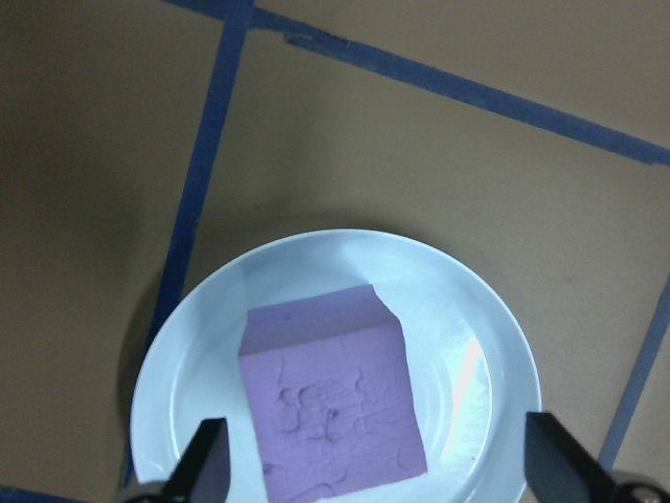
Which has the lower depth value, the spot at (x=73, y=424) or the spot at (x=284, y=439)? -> The spot at (x=284, y=439)
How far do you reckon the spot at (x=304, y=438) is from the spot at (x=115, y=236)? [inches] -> About 5.2 inches
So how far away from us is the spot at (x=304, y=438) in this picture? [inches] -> About 6.9 inches
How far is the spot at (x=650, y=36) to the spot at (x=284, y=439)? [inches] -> About 10.1 inches
